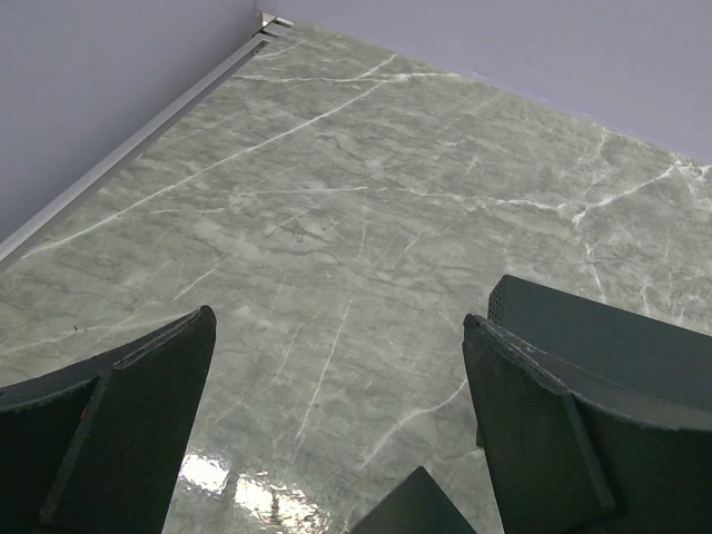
Work out whether point column 240, row 478 or point column 486, row 157 is the more distant one.
Options: point column 486, row 157 | point column 240, row 478
point column 486, row 157
How far off is point column 108, row 112 from whoever took this picture?
Options: 2 inches | 6 inches | 13 inches | 3 inches
13 inches
Tell me the distance between the camera and point column 223, row 217.
Options: 25 inches | 12 inches
12 inches
What's the camera depth reading for point column 334, row 429?
Options: 9 inches | 16 inches
9 inches
In this picture, how far from the camera is point column 456, row 333?
Options: 5 inches | 2 inches | 11 inches
11 inches
Does the gap between the lens and point column 686, row 377 exceed 7 inches?
Options: No | Yes
Yes
